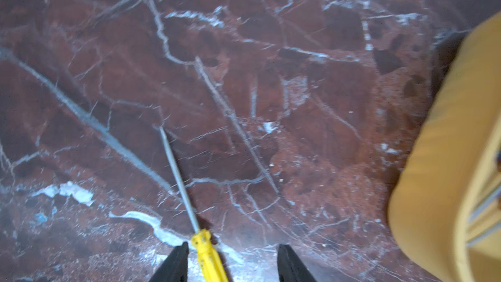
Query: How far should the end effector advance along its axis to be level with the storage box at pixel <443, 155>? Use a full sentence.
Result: To be level with the storage box at pixel <443, 155>, the gripper must still advance 5.4 cm.
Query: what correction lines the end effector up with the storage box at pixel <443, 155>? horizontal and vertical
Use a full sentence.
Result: To face the storage box at pixel <443, 155> head-on, the hand should translate 15.0 cm right and 2.4 cm up.
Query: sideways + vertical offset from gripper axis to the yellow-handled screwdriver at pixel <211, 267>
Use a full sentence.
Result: The horizontal and vertical correction to target the yellow-handled screwdriver at pixel <211, 267> is 1.6 cm left and 5.9 cm down.
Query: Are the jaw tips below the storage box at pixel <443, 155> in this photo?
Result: Yes.
